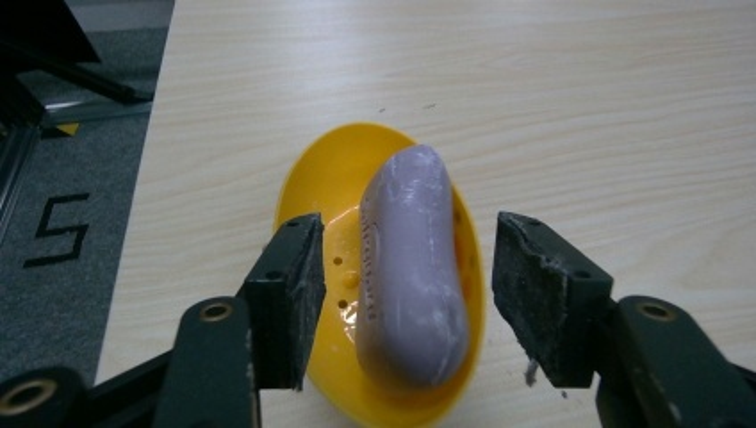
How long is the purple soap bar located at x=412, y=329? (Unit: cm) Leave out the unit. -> 8.4
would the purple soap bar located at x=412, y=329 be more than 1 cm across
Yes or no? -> Yes
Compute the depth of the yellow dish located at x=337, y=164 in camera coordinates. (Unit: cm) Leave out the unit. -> 18.0
